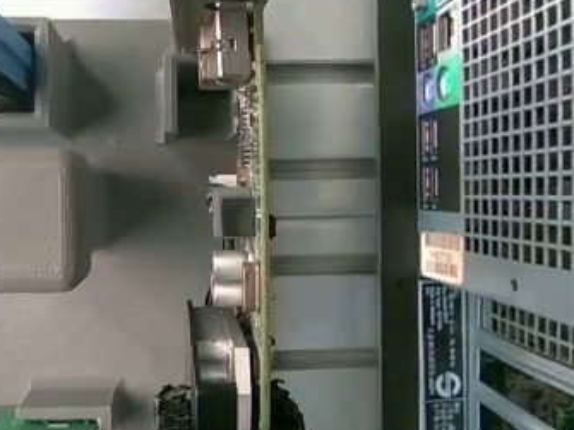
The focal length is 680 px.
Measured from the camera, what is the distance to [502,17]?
21.3 centimetres

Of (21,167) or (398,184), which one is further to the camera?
(398,184)

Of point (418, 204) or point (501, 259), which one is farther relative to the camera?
point (418, 204)

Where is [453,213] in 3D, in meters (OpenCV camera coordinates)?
(0.058, -0.001, 0.249)

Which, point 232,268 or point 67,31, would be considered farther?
point 67,31

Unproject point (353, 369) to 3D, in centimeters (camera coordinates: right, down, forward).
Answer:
(2.8, 6.6, 29.3)

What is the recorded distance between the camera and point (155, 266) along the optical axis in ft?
0.901

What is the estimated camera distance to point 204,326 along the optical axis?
0.478ft

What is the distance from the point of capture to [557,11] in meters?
0.187

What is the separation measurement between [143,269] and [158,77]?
0.078 metres

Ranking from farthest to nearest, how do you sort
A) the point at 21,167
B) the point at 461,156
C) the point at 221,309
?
the point at 461,156, the point at 221,309, the point at 21,167

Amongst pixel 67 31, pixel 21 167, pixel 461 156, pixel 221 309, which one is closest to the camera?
pixel 21 167

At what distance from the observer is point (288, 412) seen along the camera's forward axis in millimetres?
141

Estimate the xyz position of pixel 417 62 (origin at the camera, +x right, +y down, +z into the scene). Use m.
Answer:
(0.051, -0.060, 0.276)

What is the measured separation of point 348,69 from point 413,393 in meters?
0.136

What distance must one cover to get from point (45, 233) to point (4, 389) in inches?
6.45

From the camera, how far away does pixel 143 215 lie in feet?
0.896

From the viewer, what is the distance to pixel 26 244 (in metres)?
0.131

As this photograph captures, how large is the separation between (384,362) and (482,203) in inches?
3.42

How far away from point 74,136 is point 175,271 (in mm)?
69

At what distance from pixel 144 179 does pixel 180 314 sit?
0.058 m

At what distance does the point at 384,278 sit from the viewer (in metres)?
0.280

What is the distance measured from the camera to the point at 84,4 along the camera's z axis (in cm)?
27.0
